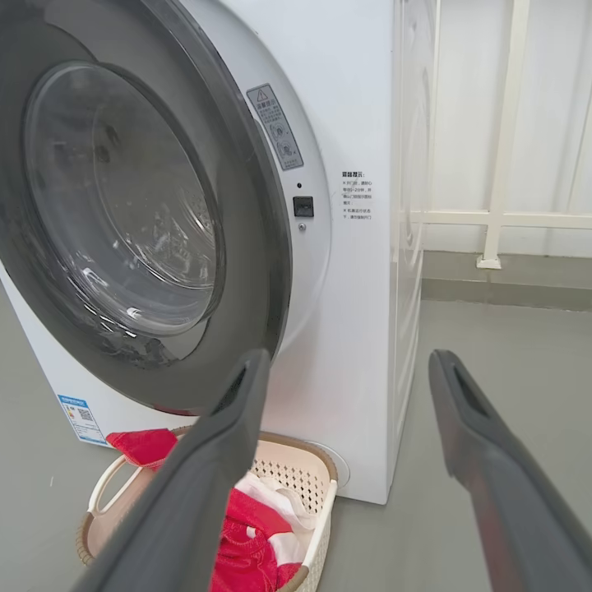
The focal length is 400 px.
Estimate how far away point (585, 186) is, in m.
1.220
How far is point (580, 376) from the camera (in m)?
0.907
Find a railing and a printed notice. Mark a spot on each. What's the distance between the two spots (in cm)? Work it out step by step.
Railing: at (495, 219), depth ≈ 124.1 cm
Printed notice: at (356, 186), depth ≈ 39.4 cm
Offset in the image plane ≈ 51.7 cm
Depth offset = 124.1 − 39.4 = 84.7 cm
Straight-line distance = √(offset in the image plane² + depth offset²) = √(51.7² + 84.7²) = 99.2 cm
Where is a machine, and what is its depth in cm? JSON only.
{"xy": [159, 190], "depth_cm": 49.8}
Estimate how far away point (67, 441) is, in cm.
81.6
